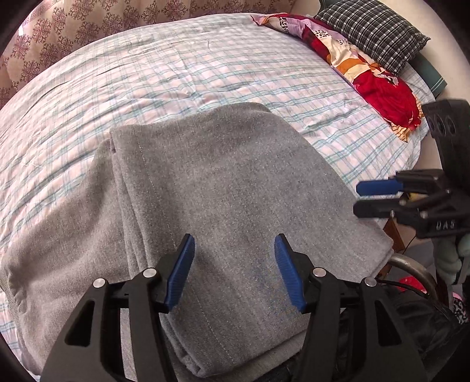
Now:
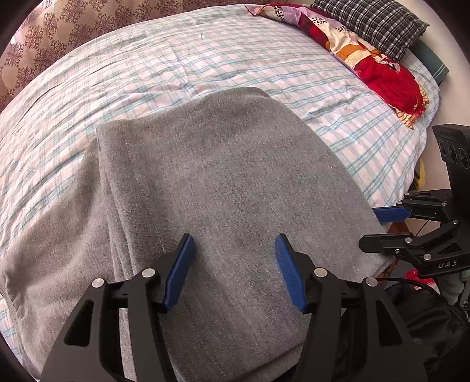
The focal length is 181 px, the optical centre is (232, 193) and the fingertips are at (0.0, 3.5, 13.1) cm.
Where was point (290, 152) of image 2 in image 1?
[289, 161]
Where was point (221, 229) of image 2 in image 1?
[228, 226]
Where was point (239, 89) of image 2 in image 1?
[244, 103]
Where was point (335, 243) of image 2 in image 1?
[331, 241]
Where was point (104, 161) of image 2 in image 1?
[120, 163]
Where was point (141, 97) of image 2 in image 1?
[150, 103]
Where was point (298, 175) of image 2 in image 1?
[296, 181]
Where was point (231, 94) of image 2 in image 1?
[238, 108]
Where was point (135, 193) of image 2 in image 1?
[150, 194]
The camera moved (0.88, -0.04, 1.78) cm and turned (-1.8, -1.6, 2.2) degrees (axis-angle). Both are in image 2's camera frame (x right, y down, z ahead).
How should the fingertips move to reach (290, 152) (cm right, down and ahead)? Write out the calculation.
In image 1: (289, 161)
Lens distortion: small
Without the rotation = (289, 161) rotated by (1.8, 1.6, -2.2) degrees = (294, 152)
Shift in x = 294 − 290 = 4 px, too small to triangulate
Estimated depth ≈ 15.5 cm
Right of the camera ≈ 5.2 cm
Down from the camera ≈ -3.7 cm
Offset = (right, down, depth) − fingertips = (5.2, -3.7, 15.5) − (0.0, 3.5, 13.1) = (5.2, -7.2, 2.4) cm
Would closing now pinch that exact spot? no
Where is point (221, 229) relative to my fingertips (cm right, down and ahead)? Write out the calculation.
In image 1: (228, 226)
Lens distortion: small
Without the rotation = (228, 226) rotated by (1.8, 1.6, -2.2) degrees = (234, 220)
Shift in x = 234 − 221 = 13 px
Pixels from centre = 234 − 232 = 2 px
Depth = (focal length × move right − pixels from centre × move ahead) / shift = (181 × 0.88 − 2 × 1.78) / 13 = (159.28 − 3.56) / 13 = 155.72 / 13 = 12.0 cm
Right of the camera = (x − centre x) × depth / focal length = (221 − 232) × 12.0 / 181 = -0.7 cm
Down from the camera = (y − centre y) × depth / focal length = (229 − 193) × 12.0 / 181 = 2.4 cm
Offset = (right, down, depth) − fingertips = (-0.7, 2.4, 12.0) − (0.0, 3.5, 13.1) = (-0.7, -1.1, -1.1) cm
Would closing now pinch that exact spot? maybe
